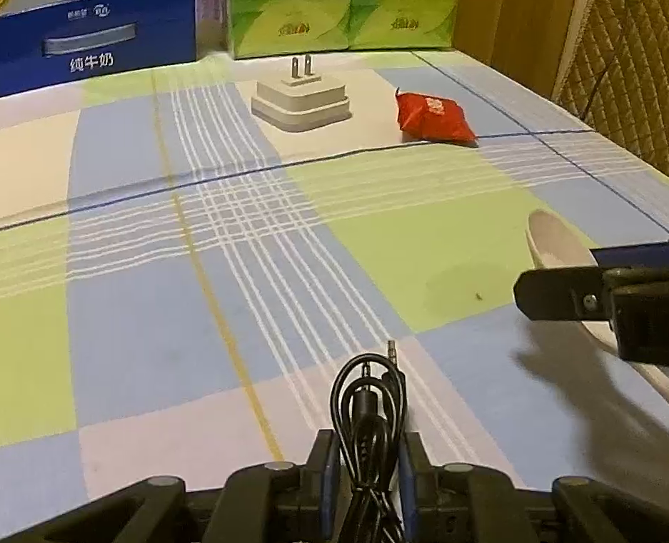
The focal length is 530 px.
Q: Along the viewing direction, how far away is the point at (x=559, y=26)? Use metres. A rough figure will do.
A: 0.94 metres.
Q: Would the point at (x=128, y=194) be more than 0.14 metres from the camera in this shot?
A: Yep.
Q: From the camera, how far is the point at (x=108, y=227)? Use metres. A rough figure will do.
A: 0.29 metres.
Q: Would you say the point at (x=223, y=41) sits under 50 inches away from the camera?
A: Yep.
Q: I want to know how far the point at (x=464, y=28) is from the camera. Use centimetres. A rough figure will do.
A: 87 centimetres.
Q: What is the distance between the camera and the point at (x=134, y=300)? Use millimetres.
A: 240 millimetres.
